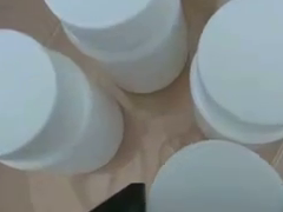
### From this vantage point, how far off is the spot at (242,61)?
Around 0.097 metres.

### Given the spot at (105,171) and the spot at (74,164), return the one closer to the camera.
Going with the spot at (74,164).

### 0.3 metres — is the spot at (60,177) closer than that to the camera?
yes

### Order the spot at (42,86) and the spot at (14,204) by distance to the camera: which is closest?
the spot at (42,86)

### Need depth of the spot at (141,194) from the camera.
Estimated at 0.096 metres.

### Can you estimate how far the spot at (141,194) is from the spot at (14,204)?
Just about 0.099 metres.

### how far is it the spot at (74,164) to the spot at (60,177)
I get 0.040 metres.

